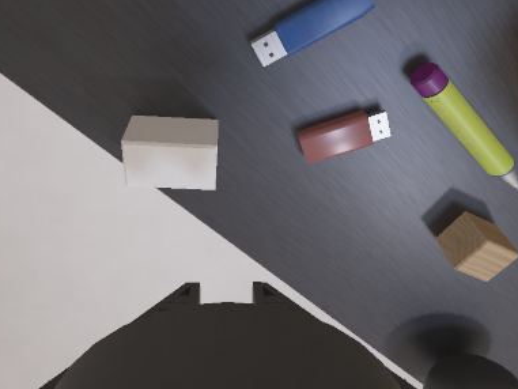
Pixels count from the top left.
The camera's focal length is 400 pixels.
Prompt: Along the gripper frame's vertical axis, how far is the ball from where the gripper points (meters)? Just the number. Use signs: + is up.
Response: -0.132

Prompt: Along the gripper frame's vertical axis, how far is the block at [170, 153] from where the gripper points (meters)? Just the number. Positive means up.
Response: +0.039

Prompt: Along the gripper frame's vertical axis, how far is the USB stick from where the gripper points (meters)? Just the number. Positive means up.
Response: +0.094

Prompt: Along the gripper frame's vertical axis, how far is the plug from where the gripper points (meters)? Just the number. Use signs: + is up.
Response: +0.043

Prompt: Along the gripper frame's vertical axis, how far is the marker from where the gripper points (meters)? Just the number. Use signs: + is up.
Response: +0.050

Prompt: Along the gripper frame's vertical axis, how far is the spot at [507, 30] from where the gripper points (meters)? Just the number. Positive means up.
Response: +0.091

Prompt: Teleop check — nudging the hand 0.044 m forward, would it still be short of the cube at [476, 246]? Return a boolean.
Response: True

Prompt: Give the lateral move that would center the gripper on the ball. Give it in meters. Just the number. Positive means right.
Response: +0.164

